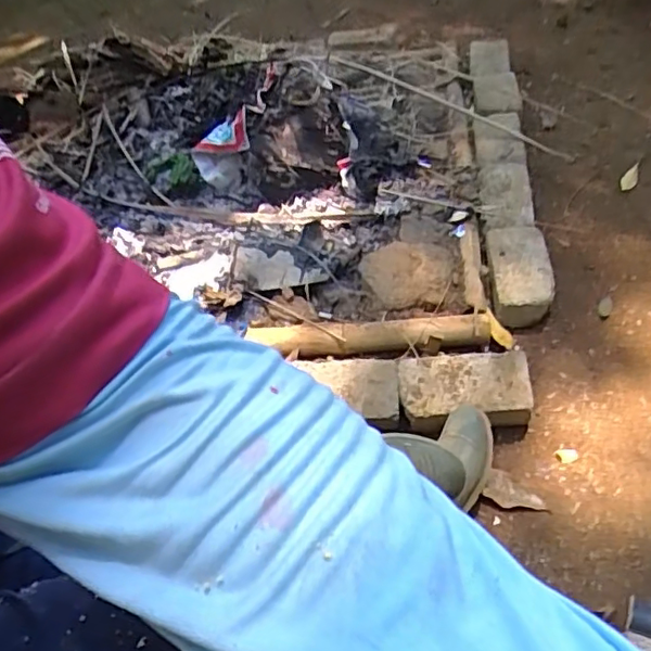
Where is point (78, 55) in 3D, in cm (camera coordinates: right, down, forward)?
(-81.6, -88.8, 222.8)

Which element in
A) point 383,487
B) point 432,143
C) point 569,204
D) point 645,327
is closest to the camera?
point 383,487

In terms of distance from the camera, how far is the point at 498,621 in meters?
0.166

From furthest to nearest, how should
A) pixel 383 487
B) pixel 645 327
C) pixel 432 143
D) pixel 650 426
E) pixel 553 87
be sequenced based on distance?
pixel 553 87 > pixel 432 143 > pixel 645 327 > pixel 650 426 > pixel 383 487

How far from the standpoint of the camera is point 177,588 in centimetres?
19.2

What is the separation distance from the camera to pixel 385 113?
62.21 inches

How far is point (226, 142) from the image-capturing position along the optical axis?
1547 millimetres

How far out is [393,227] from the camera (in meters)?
1.381

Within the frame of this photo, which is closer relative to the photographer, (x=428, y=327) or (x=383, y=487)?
(x=383, y=487)

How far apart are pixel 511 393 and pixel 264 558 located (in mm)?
869

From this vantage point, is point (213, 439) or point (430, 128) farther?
point (430, 128)

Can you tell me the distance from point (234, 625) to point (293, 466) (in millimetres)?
49

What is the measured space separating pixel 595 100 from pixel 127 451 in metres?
1.801

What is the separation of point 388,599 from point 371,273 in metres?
1.076

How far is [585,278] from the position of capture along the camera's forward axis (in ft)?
4.137

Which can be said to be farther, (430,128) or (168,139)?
(168,139)

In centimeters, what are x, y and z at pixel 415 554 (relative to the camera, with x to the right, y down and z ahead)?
(2.6, 6.7, 18.1)

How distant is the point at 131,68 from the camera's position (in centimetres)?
214.1

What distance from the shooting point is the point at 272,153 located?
4.966 feet

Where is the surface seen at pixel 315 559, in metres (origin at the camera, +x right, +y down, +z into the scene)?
(-0.003, 0.068, 0.180)

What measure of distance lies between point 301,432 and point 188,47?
7.236ft

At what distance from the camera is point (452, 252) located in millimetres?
1257

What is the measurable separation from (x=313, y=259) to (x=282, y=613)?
1066 millimetres
